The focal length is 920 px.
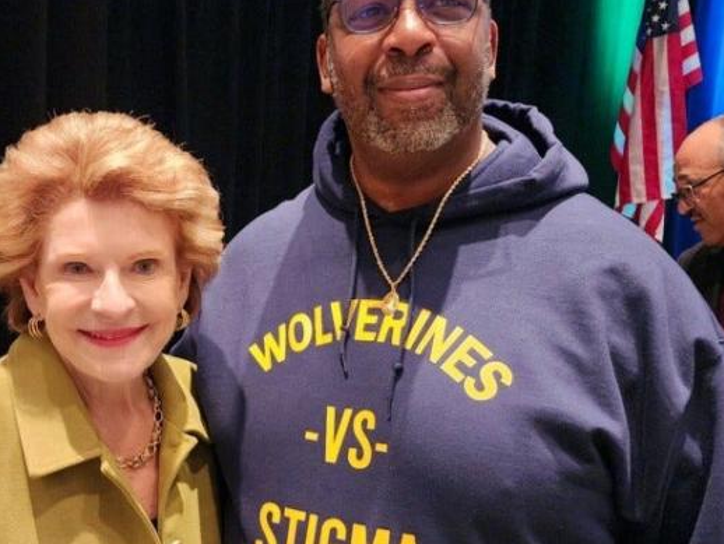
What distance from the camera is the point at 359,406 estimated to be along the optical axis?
3.59 ft

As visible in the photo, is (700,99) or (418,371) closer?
(418,371)

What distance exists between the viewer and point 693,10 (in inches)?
179

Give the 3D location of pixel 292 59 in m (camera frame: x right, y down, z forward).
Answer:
(-0.29, -0.87, 3.80)

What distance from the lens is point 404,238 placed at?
1.18 metres

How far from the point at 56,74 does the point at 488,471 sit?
262 centimetres

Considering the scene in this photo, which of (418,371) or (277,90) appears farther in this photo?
(277,90)

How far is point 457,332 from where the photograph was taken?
1093 millimetres

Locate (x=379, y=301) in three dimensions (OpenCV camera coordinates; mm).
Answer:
(21, 37, 1151)

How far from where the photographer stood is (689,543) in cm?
105

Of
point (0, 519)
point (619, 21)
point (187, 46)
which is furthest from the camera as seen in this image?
point (619, 21)

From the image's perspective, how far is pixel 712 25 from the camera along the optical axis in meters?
4.53

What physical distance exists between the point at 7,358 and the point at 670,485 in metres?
0.79

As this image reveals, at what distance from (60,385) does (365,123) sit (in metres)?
0.50

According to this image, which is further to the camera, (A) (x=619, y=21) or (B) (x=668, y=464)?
(A) (x=619, y=21)

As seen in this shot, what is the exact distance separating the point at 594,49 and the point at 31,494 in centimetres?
404

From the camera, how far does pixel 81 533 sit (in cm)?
101

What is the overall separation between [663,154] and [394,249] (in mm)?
3192

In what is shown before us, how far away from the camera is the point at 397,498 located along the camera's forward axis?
3.46ft

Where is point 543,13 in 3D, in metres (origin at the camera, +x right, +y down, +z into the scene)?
(0.84, -1.21, 4.51)

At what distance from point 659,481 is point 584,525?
0.10m

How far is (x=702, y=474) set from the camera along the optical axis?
3.46 ft

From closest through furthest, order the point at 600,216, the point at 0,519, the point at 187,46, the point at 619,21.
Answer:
the point at 0,519
the point at 600,216
the point at 187,46
the point at 619,21
